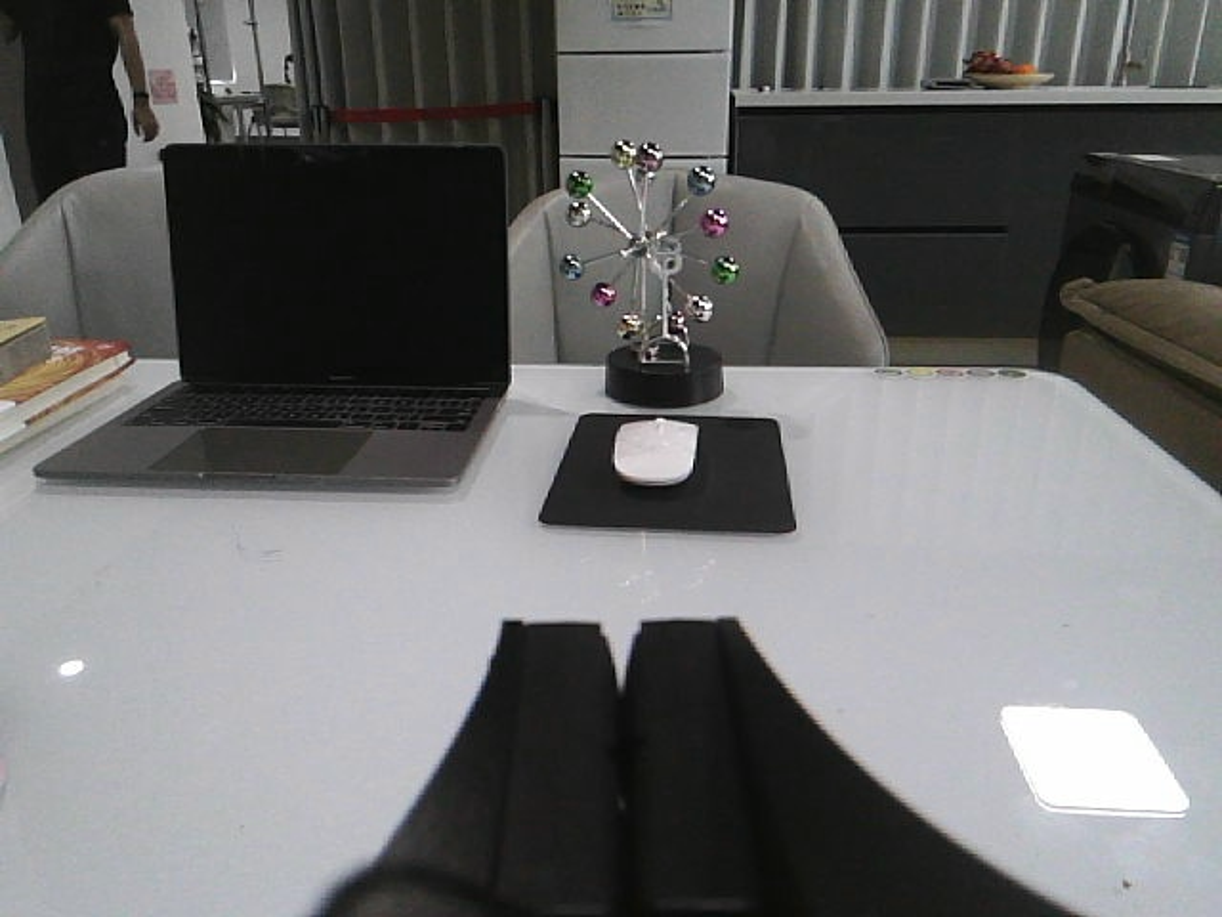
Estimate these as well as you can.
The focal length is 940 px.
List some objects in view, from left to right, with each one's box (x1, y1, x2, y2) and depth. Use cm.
gray chair: [0, 166, 178, 357]; 119.9 cm
book: [0, 338, 134, 451]; 79.3 cm
gray laptop: [34, 143, 510, 489]; 83.1 cm
gray chair: [510, 170, 888, 365]; 101.0 cm
black mouse pad: [540, 415, 796, 533]; 65.0 cm
colorful ball sculpture: [558, 139, 741, 365]; 83.9 cm
white computer mouse: [613, 418, 699, 487]; 65.1 cm
white square paper: [1001, 707, 1190, 818]; 39.1 cm
brown cushion: [1060, 279, 1222, 395]; 136.9 cm

